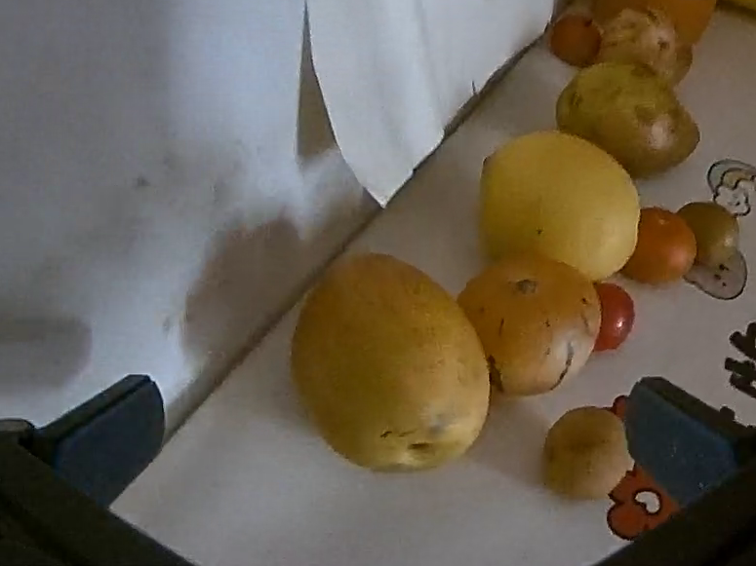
> Would moving the pale round fruit located at (532,307) a bit to the left, as the camera sees it, bring it sideways closer to the large yellow fruit located at (390,377)? Answer in JSON.
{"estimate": "yes"}
> Numbering them 1 and 2 from the left in this photo, which gets number 1, the pale round fruit located at (532,307) or the large yellow fruit located at (390,377)? Answer in JSON.
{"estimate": "the large yellow fruit"}
